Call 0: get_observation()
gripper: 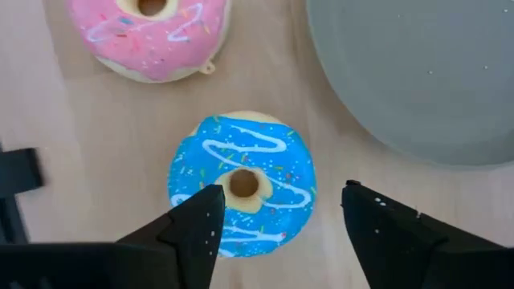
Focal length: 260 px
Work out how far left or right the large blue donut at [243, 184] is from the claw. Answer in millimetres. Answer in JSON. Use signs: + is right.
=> {"right_mm": -20}
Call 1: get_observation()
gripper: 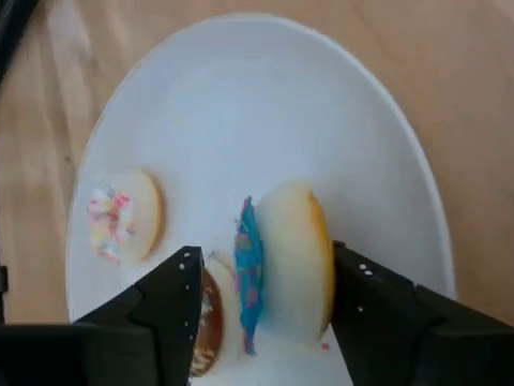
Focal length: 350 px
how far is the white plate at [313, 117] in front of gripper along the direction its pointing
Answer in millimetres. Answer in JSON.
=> {"value_mm": 24}
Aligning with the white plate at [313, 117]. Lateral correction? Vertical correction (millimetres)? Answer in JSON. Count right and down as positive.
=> {"right_mm": 18, "down_mm": -39}
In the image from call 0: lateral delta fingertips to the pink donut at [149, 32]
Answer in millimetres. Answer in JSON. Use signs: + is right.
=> {"right_mm": -64}
